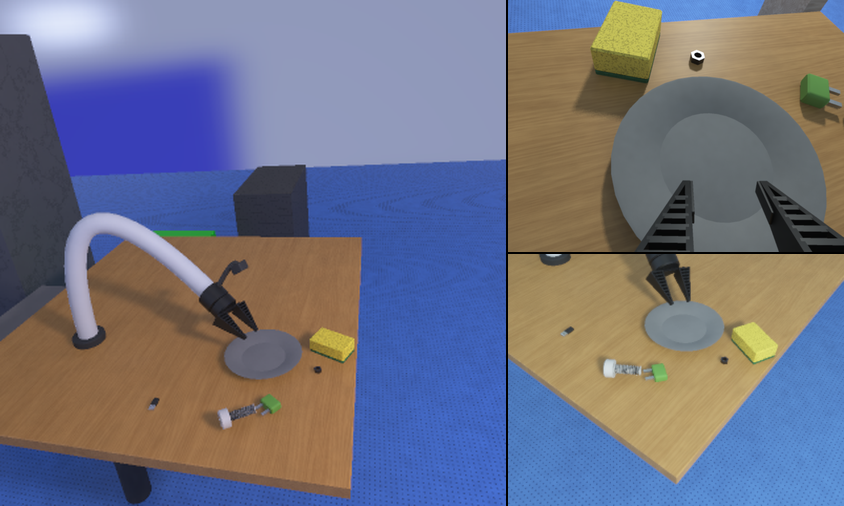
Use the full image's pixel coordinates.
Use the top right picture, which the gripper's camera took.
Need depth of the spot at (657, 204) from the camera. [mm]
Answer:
173 mm
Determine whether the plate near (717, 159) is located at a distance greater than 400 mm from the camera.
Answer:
No
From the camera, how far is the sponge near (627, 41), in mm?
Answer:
231 mm
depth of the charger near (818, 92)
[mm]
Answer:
258 mm
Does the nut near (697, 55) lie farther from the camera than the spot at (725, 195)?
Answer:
Yes
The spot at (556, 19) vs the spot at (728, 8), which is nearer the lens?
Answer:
The spot at (556, 19)
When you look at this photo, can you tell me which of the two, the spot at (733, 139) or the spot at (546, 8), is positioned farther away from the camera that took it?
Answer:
The spot at (546, 8)
